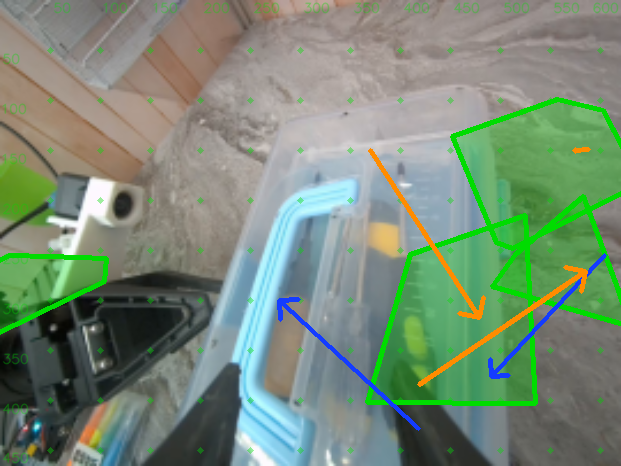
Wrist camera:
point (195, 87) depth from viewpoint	691 mm.
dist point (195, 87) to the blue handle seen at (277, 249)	722 mm.
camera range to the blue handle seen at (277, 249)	143 mm.
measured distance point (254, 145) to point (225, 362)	354 mm.
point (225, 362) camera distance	144 mm.
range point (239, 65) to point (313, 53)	209 mm.
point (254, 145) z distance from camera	430 mm.
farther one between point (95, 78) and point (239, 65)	Point (239, 65).
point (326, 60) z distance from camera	442 mm.
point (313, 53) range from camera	472 mm.
